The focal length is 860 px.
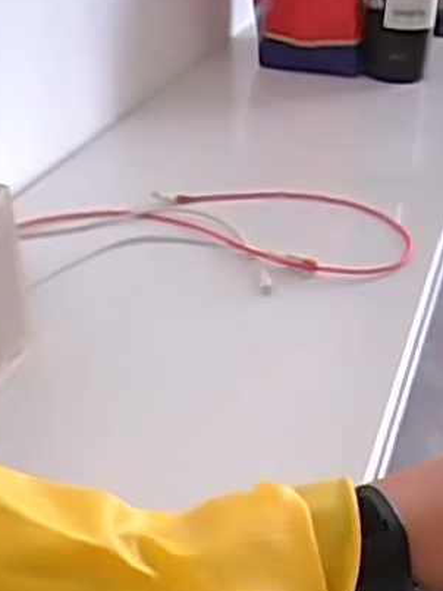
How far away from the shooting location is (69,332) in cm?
68.1

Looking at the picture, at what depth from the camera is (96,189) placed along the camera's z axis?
3.561 feet

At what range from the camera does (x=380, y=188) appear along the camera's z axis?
127.6 cm

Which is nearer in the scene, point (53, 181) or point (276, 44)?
point (53, 181)

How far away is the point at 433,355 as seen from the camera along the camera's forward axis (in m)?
1.397

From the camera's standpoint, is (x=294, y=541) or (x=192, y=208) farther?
(x=192, y=208)

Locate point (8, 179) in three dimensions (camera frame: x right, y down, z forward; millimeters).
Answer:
(-432, -229, 1843)

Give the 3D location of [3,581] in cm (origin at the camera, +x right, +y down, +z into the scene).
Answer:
(-6.5, 8.5, 25.0)

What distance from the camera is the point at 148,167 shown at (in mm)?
1107

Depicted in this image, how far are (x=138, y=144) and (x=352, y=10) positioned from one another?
0.455 meters

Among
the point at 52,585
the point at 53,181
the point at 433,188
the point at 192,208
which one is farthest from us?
the point at 433,188

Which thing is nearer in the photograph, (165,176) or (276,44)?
(165,176)

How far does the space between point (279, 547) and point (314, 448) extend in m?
0.363

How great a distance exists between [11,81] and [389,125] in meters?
0.770

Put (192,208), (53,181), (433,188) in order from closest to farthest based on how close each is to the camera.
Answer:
(192,208), (53,181), (433,188)

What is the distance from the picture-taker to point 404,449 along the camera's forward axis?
1.182m

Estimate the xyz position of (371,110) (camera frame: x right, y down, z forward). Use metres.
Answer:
(0.221, -0.266, 1.286)

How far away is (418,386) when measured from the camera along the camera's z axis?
4.370 feet

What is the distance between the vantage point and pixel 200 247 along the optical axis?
814 millimetres

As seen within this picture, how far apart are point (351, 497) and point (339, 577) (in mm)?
35

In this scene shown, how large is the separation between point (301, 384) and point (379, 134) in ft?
2.304

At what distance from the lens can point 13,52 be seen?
1665 mm

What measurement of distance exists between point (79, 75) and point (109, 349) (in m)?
1.157
